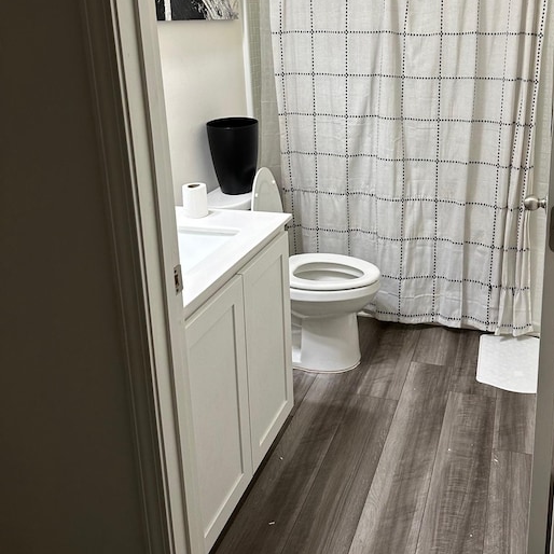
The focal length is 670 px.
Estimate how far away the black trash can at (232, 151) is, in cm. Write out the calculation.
Edges: (231, 117), (231, 195)
Real size ≈ 30.7 cm
Size in pixels = 195 - 117 = 78 px
Depth = focal length * real size / size in pixels = 670 * 30.7 / 78 = 263.7 cm
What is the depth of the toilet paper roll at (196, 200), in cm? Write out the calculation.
Edges: (195, 182), (195, 218)
Real size ≈ 11.9 cm
Size in pixels = 218 - 182 = 36 px
Depth = focal length * real size / size in pixels = 670 * 11.9 / 36 = 221.5 cm
